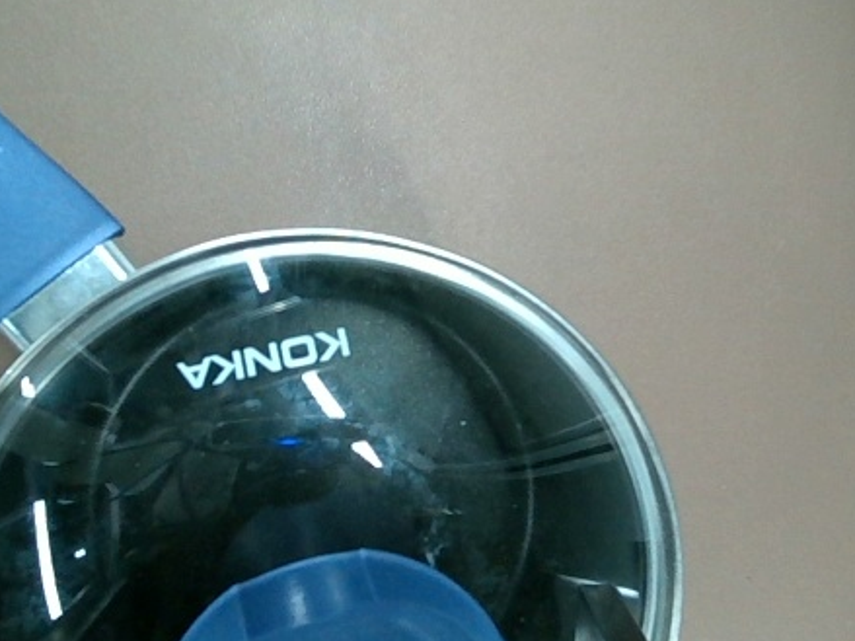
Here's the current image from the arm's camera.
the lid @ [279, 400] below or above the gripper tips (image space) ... Above.
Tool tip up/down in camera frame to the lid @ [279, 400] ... Up.
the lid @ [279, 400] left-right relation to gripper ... Left.
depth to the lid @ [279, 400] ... 172 mm.
